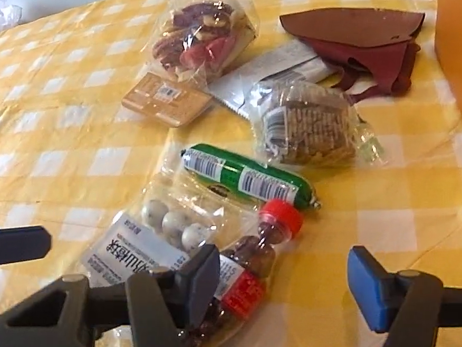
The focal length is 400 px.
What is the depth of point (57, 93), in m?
0.345
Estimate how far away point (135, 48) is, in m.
0.375
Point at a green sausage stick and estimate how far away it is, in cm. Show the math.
Pixel: (238, 174)
Edge pixels: (245, 195), (257, 161)
Size in pixels = √((257 − 245)² + (195 − 161)²) = 36 px
Physical size ≈ 1.9 cm
Distance = focal length × physical size ÷ size in pixels = 400 × 1.9 ÷ 36 = 21.1 cm
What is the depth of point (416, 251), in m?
0.189
